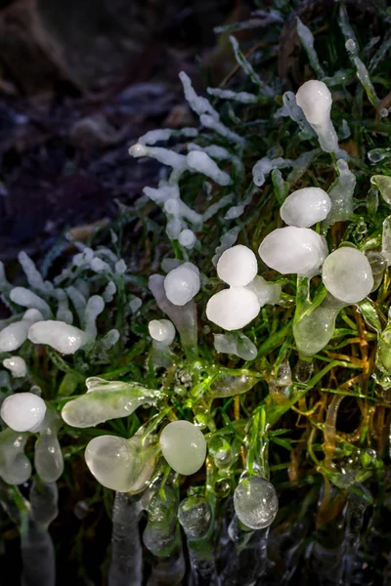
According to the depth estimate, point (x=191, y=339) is 29.6 centimetres from the camera.
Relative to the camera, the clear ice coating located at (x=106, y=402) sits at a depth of 28.3 centimetres.
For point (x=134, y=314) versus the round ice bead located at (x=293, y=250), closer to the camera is the round ice bead located at (x=293, y=250).
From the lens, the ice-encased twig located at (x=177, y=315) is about 29.5 centimetres away.
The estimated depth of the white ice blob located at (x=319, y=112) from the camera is 27.4 centimetres.
